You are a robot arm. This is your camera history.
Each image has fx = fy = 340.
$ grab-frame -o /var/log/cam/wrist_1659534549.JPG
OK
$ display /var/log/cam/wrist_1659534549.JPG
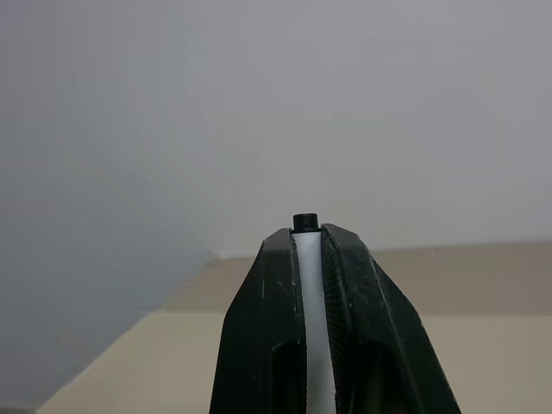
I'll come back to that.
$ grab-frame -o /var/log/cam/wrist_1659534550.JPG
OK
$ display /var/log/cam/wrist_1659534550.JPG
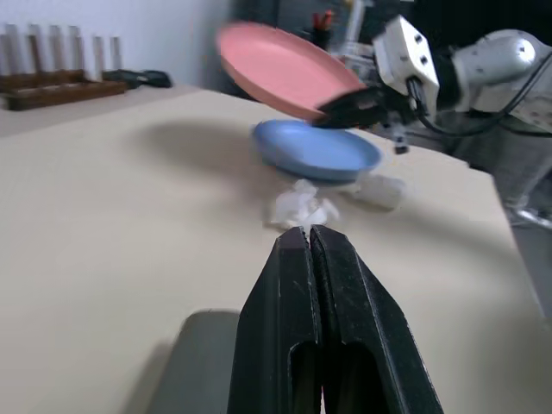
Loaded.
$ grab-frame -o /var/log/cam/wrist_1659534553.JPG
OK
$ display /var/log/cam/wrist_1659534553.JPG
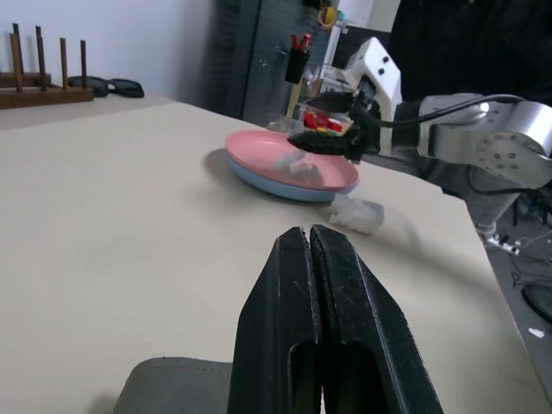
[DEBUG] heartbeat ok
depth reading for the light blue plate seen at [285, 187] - 0.39 metres.
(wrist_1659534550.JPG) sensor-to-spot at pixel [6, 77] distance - 0.57 metres.
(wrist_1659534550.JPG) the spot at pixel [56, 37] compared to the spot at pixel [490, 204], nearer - The spot at pixel [490, 204].
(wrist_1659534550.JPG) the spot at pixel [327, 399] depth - 0.06 metres.
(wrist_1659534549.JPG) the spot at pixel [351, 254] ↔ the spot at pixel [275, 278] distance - 0.02 metres.
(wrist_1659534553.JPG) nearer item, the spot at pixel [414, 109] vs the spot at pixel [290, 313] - The spot at pixel [290, 313].
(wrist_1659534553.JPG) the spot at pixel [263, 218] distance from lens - 0.36 metres.
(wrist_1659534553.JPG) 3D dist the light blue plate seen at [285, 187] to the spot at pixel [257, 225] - 0.06 metres.
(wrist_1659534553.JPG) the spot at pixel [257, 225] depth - 0.35 metres.
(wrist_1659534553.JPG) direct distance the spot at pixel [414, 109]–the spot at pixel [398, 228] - 0.15 metres.
